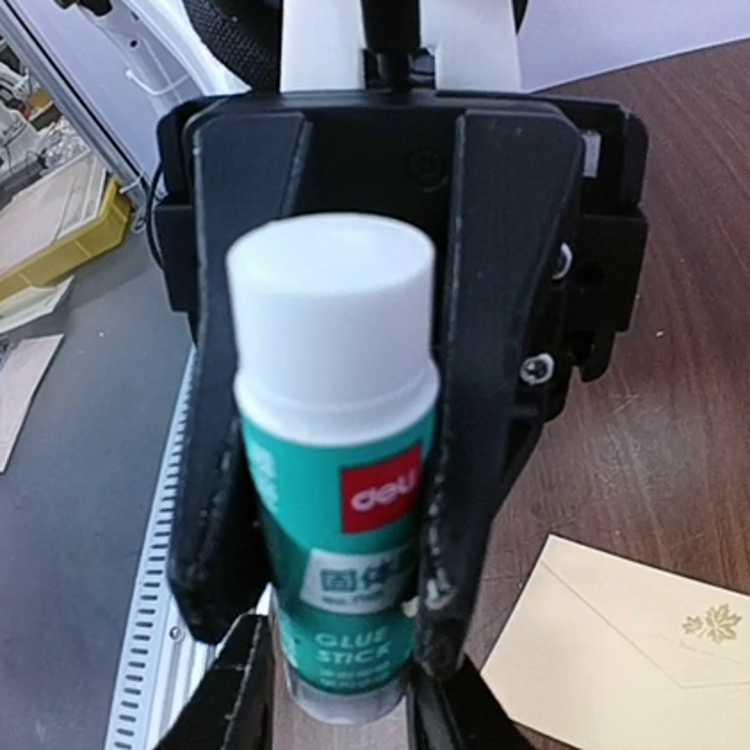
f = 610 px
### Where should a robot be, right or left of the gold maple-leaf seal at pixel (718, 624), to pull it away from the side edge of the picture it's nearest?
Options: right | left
left

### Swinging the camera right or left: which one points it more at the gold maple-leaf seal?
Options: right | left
right

